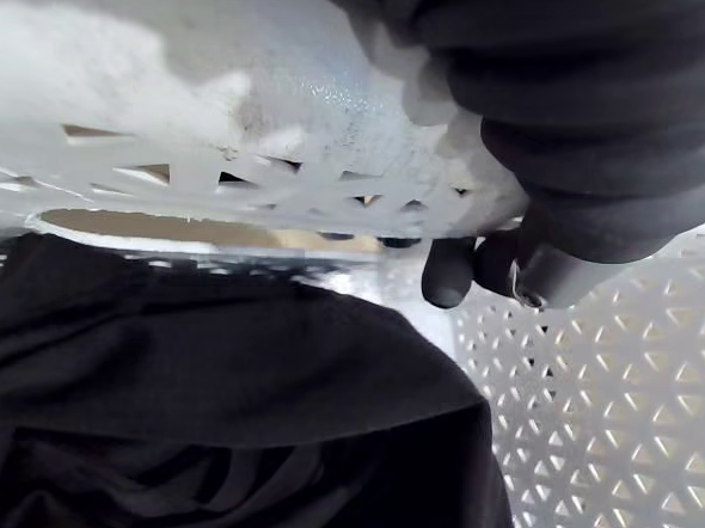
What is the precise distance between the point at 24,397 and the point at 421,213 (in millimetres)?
139

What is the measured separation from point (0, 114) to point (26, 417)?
10.1 cm

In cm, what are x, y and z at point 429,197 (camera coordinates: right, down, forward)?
(2.0, -1.7, 9.3)

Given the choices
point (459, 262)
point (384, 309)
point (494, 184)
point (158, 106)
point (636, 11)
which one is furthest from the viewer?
point (384, 309)

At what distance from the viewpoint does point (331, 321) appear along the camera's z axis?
15.4 centimetres

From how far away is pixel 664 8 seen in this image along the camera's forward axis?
0.04m

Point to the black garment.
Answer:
[220,399]

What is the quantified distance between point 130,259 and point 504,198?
132 mm

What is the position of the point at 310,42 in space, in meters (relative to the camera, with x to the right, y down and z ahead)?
(-0.006, -0.033, 0.056)

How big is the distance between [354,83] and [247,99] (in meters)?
0.02

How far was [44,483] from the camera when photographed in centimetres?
14.8

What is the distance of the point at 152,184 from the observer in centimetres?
8.4

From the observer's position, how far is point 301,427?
0.407ft

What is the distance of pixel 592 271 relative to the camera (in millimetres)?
86

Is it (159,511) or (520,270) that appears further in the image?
(159,511)

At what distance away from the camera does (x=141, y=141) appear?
72mm

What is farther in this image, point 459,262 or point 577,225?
point 459,262

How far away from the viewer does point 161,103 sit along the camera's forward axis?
0.06 m
